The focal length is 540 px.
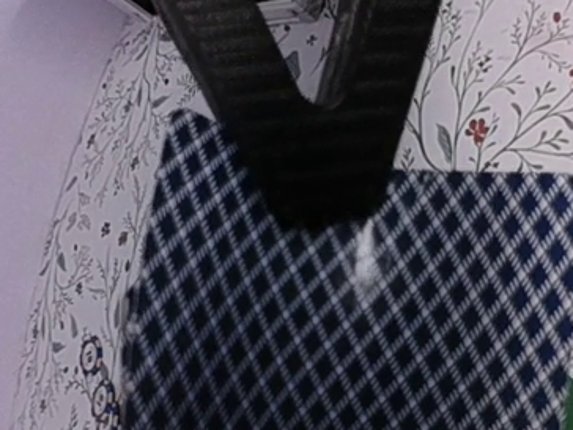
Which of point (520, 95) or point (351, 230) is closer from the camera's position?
point (351, 230)

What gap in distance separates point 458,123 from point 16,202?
51.7 cm

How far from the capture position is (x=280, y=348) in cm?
6.3

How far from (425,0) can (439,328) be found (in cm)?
4.3

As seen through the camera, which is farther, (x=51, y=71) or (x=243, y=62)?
(x=51, y=71)

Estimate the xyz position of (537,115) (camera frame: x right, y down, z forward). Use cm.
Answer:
(14.3, -5.9, 28.2)

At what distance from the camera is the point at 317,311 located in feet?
0.211

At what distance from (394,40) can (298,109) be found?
0.016m

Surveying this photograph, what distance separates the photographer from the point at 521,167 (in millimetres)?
279

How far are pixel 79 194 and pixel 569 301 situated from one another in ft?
2.016

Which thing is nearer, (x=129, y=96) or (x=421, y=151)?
(x=421, y=151)

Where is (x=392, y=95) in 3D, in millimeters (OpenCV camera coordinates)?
(14, -16, 68)

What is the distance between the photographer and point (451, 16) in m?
0.344

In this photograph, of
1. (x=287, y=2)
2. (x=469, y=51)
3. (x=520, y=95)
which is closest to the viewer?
(x=520, y=95)

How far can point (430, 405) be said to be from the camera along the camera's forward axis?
2.36 inches

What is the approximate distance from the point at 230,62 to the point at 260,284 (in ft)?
0.090

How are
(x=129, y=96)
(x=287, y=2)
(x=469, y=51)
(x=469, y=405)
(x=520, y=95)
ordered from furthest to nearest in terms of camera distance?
(x=129, y=96)
(x=287, y=2)
(x=469, y=51)
(x=520, y=95)
(x=469, y=405)

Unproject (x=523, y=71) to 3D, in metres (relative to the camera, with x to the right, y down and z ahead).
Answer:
(0.141, -0.089, 0.295)

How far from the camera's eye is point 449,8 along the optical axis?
0.347 meters

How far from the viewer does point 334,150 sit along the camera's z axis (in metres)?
0.068

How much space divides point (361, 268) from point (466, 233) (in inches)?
0.55

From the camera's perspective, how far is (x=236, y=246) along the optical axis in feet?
0.220

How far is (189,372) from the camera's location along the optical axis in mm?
63
